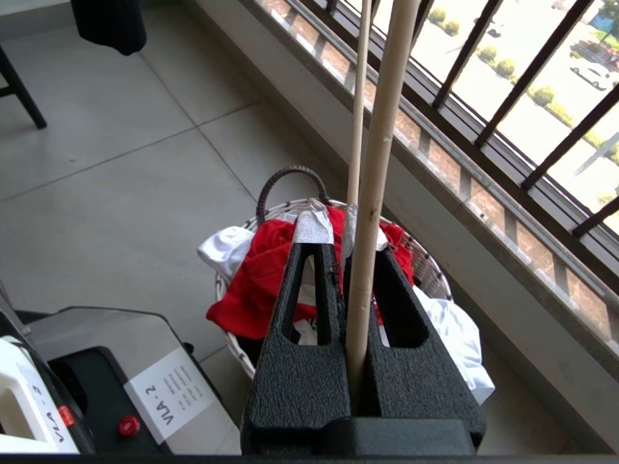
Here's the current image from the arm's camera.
| the basket located at (x=434, y=284) or pixel (x=581, y=216) farther away | Pixel (x=581, y=216) |
| pixel (x=80, y=303) or pixel (x=35, y=174) farther away | Pixel (x=35, y=174) |
| pixel (x=334, y=90) or pixel (x=201, y=131) farther away | Pixel (x=201, y=131) |
| pixel (x=29, y=388) or pixel (x=610, y=446) farther away | Pixel (x=610, y=446) |
| the basket located at (x=434, y=284) → pixel (x=581, y=216) length | 36 cm |
| 3D distance between pixel (x=610, y=446) and pixel (x=334, y=90) | 96 cm |
